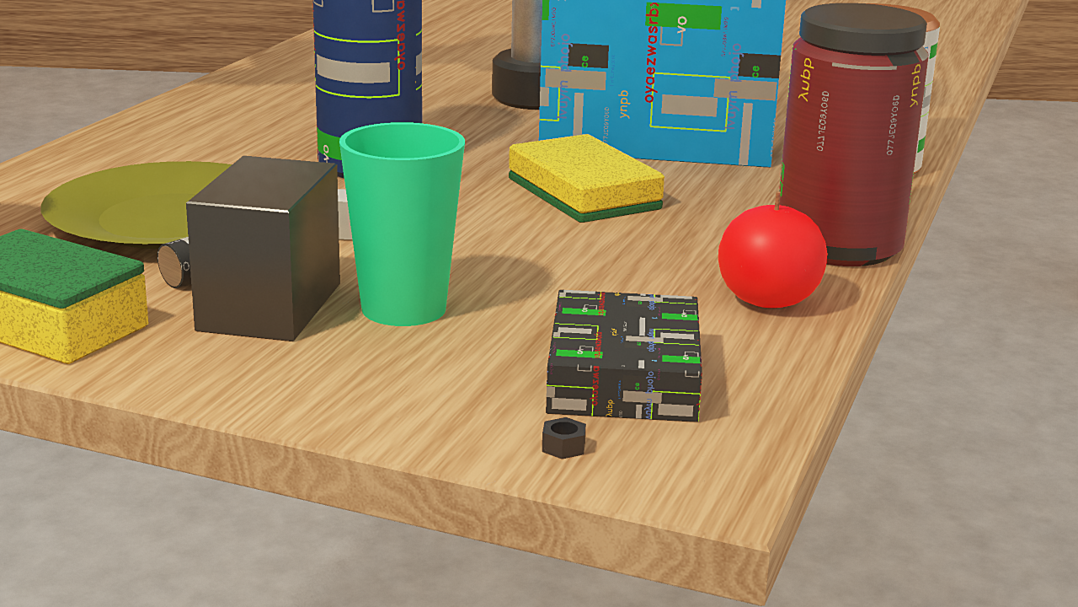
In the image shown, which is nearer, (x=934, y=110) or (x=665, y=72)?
(x=665, y=72)

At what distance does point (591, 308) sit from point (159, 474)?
1.498 meters

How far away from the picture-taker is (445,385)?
0.765 m

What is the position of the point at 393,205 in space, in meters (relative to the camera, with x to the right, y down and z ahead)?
(-0.075, -0.050, 0.794)

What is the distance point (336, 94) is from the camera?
1023mm

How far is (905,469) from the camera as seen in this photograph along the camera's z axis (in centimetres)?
223.1

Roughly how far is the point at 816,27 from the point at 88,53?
3.532 m

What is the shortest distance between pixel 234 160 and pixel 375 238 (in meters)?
0.309

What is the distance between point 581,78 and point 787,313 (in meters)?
0.302

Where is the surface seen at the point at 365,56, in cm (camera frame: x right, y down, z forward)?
(-11.3, -16.1, 100.8)

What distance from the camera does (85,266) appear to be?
0.798 m

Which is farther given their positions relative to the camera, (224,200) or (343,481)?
(224,200)

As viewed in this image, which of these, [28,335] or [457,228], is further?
[457,228]

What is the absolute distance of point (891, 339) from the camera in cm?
264.9

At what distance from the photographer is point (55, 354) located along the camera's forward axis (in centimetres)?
77.5

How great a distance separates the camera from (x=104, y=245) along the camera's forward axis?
0.925m

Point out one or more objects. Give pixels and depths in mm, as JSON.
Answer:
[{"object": "jar", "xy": [855, 126], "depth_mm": 886}, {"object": "block", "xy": [264, 247], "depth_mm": 788}]

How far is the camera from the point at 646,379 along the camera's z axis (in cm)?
72.9
